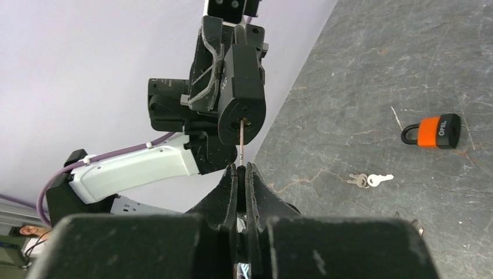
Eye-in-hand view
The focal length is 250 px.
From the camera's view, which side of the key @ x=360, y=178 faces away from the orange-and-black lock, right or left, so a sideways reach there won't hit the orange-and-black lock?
Left

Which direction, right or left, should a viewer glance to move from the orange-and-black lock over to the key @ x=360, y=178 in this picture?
Left

